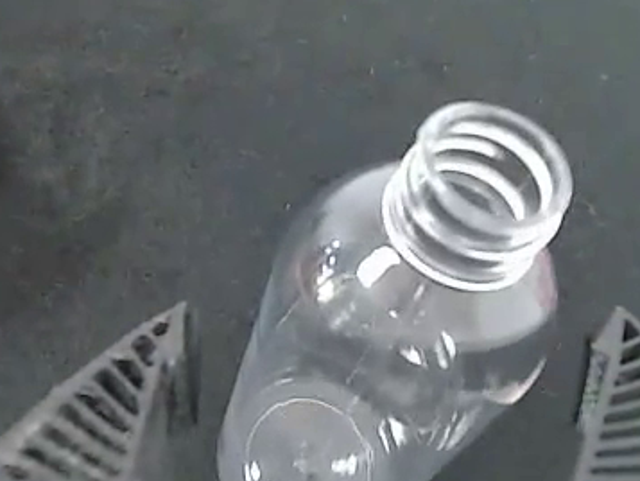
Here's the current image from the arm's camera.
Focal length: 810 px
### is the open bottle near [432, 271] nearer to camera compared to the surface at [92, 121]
Yes.

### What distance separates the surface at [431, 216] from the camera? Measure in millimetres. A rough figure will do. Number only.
94

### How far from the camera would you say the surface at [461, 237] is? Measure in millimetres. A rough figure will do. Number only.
94

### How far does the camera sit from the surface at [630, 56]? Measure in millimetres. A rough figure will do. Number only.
279

